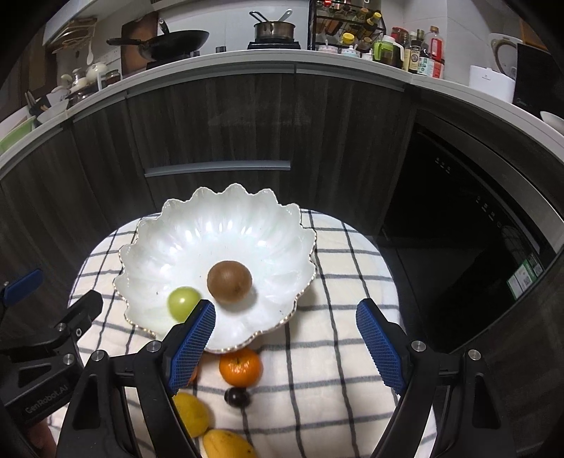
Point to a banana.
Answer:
[229,445]

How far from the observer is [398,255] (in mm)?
741

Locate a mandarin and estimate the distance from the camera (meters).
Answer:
[241,366], 0.197 meters

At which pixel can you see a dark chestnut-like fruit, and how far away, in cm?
[236,397], 18.1 cm

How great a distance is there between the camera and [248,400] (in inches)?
7.26

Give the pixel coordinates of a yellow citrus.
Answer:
[192, 414]

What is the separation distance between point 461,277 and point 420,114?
0.503 m

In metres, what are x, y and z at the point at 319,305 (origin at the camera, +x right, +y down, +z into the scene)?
(0.046, 0.087, 0.290)

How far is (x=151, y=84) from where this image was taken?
1.554 ft

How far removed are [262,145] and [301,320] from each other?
23.51 inches

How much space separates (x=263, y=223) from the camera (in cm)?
36.2

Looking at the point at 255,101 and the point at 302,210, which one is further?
the point at 255,101

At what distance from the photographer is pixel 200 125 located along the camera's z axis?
61.3cm

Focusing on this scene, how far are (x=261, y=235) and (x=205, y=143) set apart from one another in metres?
0.505

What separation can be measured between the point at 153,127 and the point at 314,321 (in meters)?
0.789

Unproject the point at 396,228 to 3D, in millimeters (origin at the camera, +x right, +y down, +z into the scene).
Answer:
(425, -55, 755)

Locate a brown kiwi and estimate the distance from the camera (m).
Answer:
(229, 282), 0.247 m

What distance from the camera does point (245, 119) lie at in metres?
0.609

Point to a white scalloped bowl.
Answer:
(226, 218)

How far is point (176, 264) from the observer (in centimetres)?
32.4

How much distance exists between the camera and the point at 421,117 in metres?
0.498

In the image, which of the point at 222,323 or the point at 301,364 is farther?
the point at 222,323

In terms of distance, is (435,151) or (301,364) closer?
(301,364)
